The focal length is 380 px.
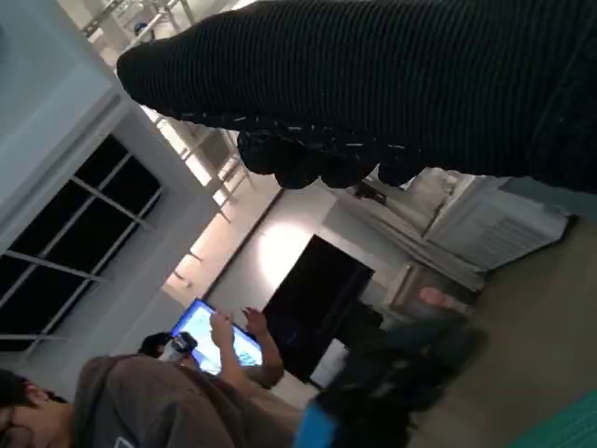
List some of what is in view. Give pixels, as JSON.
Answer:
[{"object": "person", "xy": [169, 402]}]

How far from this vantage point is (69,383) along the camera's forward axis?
168.5 cm
